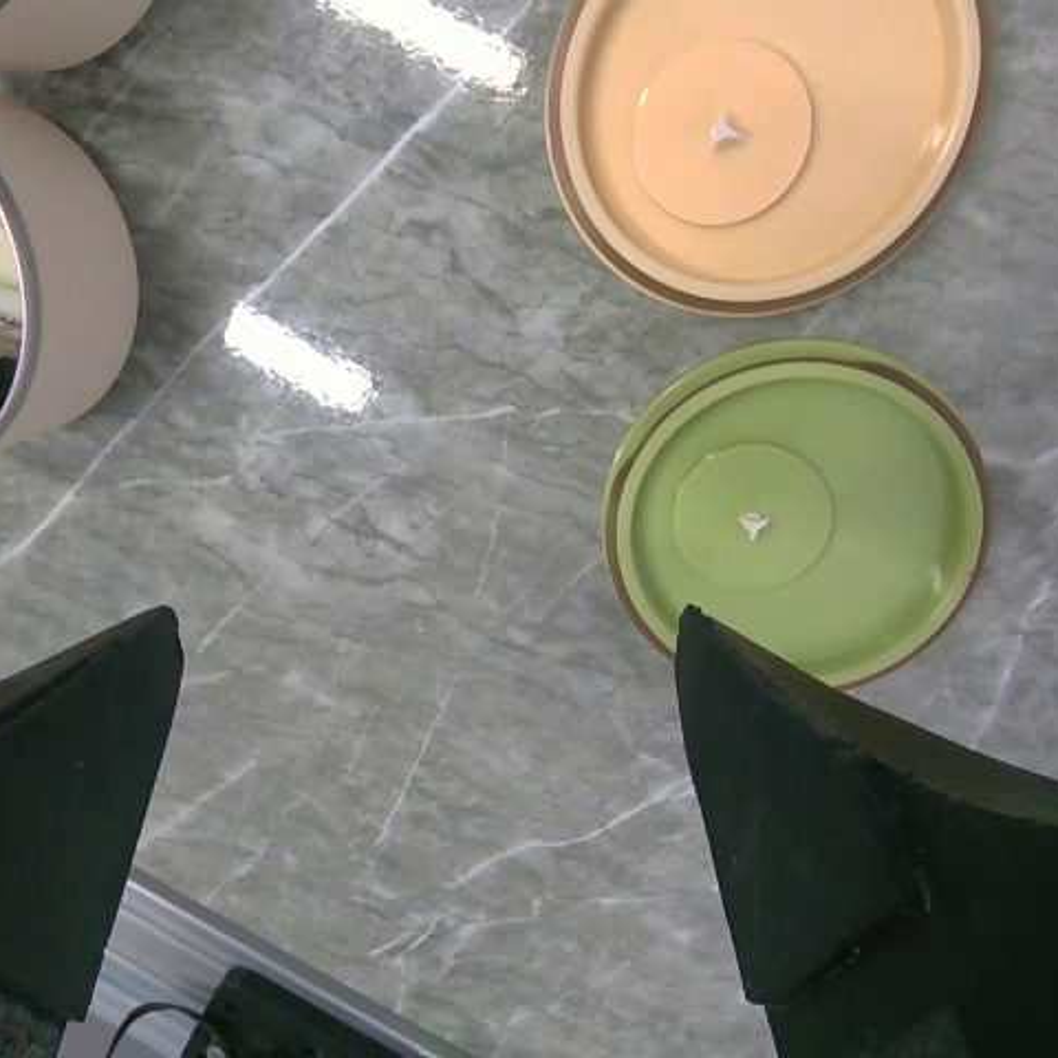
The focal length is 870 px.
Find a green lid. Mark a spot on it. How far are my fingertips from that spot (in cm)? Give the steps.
Where the fingertips would meet: pixel (421, 632), depth: about 14.9 cm
Green lid: pixel (801, 497), depth: about 26.1 cm
Ahead = object depth - fingertip depth = 26.1 - 14.9 = 11.2 cm
Right of the fingertips: about 11.1 cm
Down from the fingertips: about -2.7 cm
Distance = sqrt(ahead^2 + right^2 + down^2) = sqrt(11.2^2 + 11.1^2 + (-2.7)^2) = 16.0 cm
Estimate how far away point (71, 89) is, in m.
0.280
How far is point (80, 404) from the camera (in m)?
0.291
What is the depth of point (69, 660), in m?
0.116
